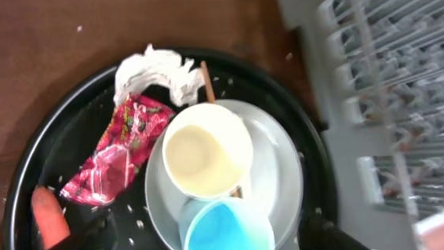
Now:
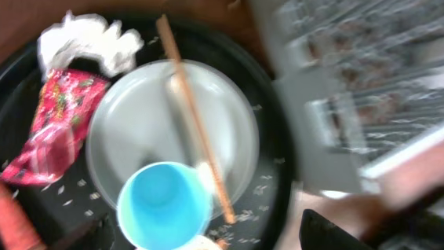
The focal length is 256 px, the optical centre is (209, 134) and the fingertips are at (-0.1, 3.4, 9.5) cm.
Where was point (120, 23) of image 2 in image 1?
[193, 60]
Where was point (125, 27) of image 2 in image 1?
[196, 63]
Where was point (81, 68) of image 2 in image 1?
[152, 96]
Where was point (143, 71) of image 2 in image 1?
[205, 106]
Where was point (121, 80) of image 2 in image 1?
[184, 111]
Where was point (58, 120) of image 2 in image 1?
[121, 141]
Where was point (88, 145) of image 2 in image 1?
[146, 172]
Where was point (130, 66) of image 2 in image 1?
[196, 98]
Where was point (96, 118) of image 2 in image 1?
[157, 145]
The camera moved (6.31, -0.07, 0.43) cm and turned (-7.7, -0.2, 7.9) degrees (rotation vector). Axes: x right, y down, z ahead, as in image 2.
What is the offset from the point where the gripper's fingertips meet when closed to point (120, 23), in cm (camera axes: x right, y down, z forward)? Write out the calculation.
Match in image 1: (193, 60)
Lens distortion: small
Corrected for the turn = (193, 60) rotated by (7.7, 0.2, -7.9) degrees = (180, 24)
Shift in x = 180 − 120 = 60 px
Pixels from centre = 180 − 209 = -29 px
Depth = (focal length × move right − pixels from centre × move ahead) ÷ shift = (256 × 6.31 − (-29) × 0.43) ÷ 60 = (1615.36 − (-12.47)) ÷ 60 = 1627.83 ÷ 60 = 27.1 cm
Right of the camera ≈ -9.6 cm
Down from the camera ≈ -11.9 cm
Offset = (right, down, depth) − fingertips = (-9.6, -11.9, 27.1) − (-0.1, 3.4, 9.5) = (-9.5, -15.3, 17.6) cm
Between the fingers? no
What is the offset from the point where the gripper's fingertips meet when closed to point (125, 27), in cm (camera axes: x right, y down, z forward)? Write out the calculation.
Match in image 1: (196, 63)
Lens distortion: small
Corrected for the turn = (196, 63) rotated by (7.7, 0.2, -7.9) degrees = (184, 27)
Shift in x = 184 − 125 = 59 px
Pixels from centre = 184 − 209 = -25 px
Depth = (focal length × move right − pixels from centre × move ahead) ÷ shift = (256 × 6.31 − (-25) × 0.43) ÷ 59 = (1615.36 − (-10.75)) ÷ 59 = 1626.11 ÷ 59 = 27.6 cm
Right of the camera ≈ -9.1 cm
Down from the camera ≈ -11.7 cm
Offset = (right, down, depth) − fingertips = (-9.1, -11.7, 27.6) − (-0.1, 3.4, 9.5) = (-9.0, -15.1, 18.1) cm
Between the fingers? no
